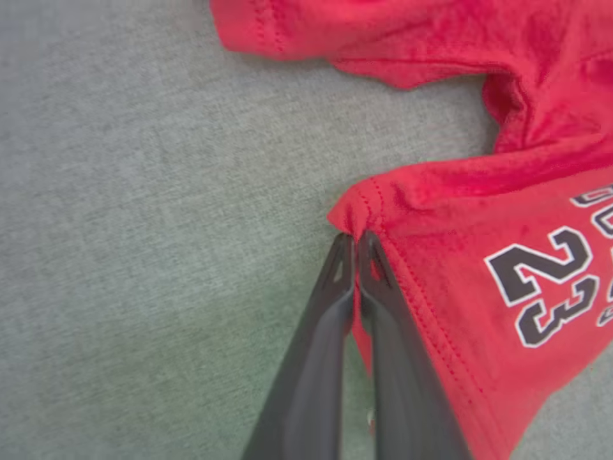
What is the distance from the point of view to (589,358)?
0.100m

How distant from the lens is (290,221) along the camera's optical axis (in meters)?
0.107

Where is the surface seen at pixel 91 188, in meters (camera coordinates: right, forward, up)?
(-0.072, 0.111, 0.014)

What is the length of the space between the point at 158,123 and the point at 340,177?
0.212ft

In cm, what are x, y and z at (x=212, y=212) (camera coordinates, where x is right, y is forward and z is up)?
(-3.1, 10.9, 0.6)

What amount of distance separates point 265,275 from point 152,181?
0.162 feet

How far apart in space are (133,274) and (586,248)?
151 millimetres

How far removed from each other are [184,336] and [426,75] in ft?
0.395

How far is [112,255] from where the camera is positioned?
0.111 metres

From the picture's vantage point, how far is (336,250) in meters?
0.092

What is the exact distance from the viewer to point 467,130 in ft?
0.338

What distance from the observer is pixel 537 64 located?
0.095 metres

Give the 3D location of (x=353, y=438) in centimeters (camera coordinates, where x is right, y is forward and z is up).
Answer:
(1.6, 10.7, -7.2)

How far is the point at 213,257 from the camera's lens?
0.109 meters

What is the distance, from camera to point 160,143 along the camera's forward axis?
4.34 inches

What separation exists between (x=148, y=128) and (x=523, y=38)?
13.2cm

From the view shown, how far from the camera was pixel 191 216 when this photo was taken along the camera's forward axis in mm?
109

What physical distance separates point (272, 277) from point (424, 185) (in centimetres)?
5.9
